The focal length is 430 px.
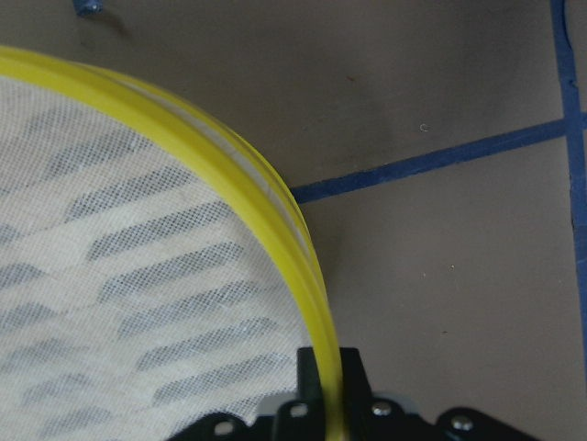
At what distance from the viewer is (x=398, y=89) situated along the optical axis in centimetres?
23.1

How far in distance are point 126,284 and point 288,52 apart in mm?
144

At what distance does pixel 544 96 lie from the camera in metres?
0.235

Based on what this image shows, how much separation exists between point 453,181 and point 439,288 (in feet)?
0.218

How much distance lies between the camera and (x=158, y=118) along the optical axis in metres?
0.107

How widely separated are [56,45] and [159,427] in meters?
0.193

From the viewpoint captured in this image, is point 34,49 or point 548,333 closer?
point 34,49

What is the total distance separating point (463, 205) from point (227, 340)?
6.39 inches

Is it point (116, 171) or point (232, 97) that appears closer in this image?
point (116, 171)

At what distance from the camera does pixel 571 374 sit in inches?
11.02

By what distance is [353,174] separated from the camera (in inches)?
9.53

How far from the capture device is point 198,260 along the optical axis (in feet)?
0.490

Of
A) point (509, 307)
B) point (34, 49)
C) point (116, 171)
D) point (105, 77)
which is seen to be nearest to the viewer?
point (105, 77)

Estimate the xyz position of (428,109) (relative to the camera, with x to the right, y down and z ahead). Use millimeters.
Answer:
(73, -61, 235)

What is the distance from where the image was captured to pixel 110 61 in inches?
8.75

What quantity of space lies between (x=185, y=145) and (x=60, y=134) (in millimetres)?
58

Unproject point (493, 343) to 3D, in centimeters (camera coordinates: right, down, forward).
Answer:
(12.7, 7.8, 27.2)

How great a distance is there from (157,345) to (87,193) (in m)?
0.061

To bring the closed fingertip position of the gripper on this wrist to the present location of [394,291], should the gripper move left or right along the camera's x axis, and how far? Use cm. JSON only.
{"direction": "right", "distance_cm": 4.9}

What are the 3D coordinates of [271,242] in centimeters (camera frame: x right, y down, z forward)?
(-0.6, 0.6, 11.3)

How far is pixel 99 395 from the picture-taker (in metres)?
0.165

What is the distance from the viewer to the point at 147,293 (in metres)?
0.154

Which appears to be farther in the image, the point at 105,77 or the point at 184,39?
the point at 184,39

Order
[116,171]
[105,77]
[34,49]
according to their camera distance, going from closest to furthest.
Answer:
1. [105,77]
2. [116,171]
3. [34,49]

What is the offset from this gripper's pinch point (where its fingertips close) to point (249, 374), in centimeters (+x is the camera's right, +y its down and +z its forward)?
(-2.9, 0.0, 0.0)

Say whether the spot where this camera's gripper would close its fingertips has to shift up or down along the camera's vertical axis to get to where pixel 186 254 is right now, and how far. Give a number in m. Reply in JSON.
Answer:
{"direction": "up", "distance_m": 0.046}

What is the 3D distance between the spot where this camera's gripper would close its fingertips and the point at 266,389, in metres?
0.023
